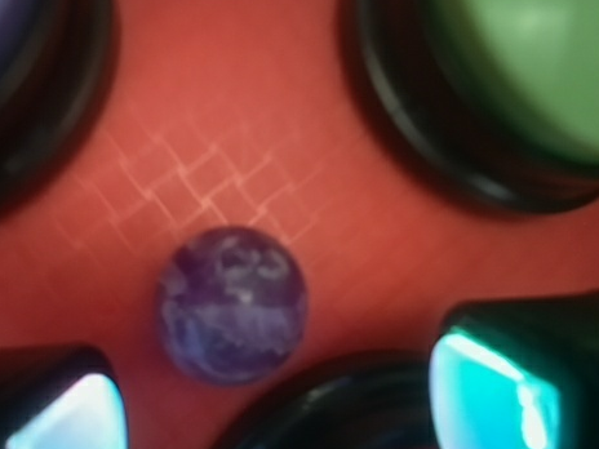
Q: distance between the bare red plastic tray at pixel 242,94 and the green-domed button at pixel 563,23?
Roughly 6.2 cm.
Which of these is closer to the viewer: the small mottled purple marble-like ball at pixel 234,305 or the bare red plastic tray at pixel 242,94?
The small mottled purple marble-like ball.
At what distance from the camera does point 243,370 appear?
Roughly 6.3 cm.
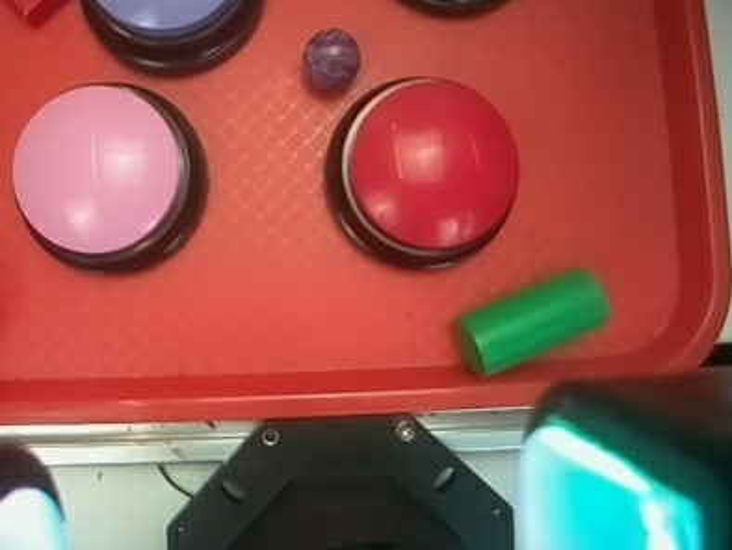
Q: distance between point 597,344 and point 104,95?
Roughly 25.0 cm.
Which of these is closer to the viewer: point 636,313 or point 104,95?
Point 104,95.
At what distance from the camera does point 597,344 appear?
Roughly 30.1 cm.
